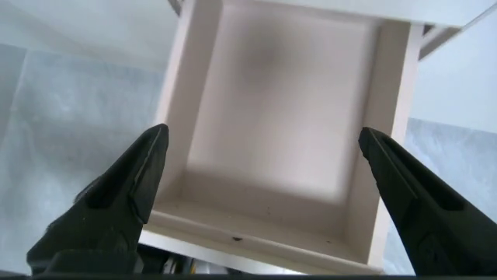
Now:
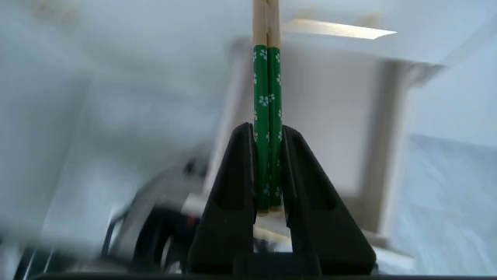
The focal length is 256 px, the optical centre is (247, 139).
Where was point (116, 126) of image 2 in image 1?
[59, 113]
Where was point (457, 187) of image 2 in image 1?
[450, 175]
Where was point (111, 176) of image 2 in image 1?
[57, 173]
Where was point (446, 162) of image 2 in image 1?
[438, 147]
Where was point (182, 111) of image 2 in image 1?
[137, 94]
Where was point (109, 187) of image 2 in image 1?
[56, 185]
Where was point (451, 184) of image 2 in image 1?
[443, 172]
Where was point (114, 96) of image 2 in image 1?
[55, 76]
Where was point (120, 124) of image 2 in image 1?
[64, 110]
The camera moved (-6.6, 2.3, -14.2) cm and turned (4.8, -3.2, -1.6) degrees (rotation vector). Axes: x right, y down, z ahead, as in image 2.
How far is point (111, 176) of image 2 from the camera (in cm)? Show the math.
Match in image 1: (57, 173)
Lens distortion: small
Corrected for the turn = (57, 173) rotated by (-4.8, 3.2, 1.6) degrees = (75, 188)
Disparity in x = 75 - 111 = -36 px
Pixels from centre = 75 - 247 = -172 px
Depth = (focal length · move right - pixels from centre · move ahead) / disparity = (256 · (-6.6) - (-172) · (-14.2)) / (-36) = (-1689.6 - 2442.4) / (-36) = -4132 / (-36) = 114.8 cm
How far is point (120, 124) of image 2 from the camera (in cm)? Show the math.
Match in image 1: (64, 110)
Lens distortion: small
Corrected for the turn = (64, 110) rotated by (-4.8, 3.2, 1.6) degrees = (86, 128)
Disparity in x = 86 - 120 = -34 px
Pixels from centre = 86 - 247 = -161 px
Depth = (focal length · move right - pixels from centre · move ahead) / disparity = (256 · (-6.6) - (-161) · (-14.2)) / (-34) = (-1689.6 - 2286.2) / (-34) = -3975.8 / (-34) = 116.9 cm
